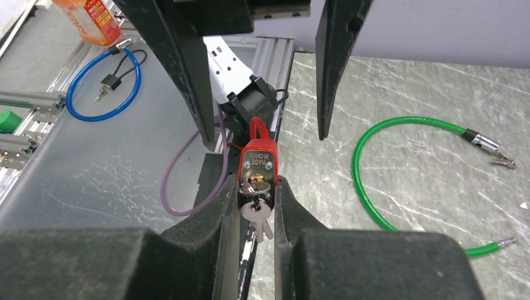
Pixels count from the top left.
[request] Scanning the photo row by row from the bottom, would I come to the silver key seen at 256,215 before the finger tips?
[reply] Yes
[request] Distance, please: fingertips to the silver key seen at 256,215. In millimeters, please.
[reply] Roughly 26 millimeters
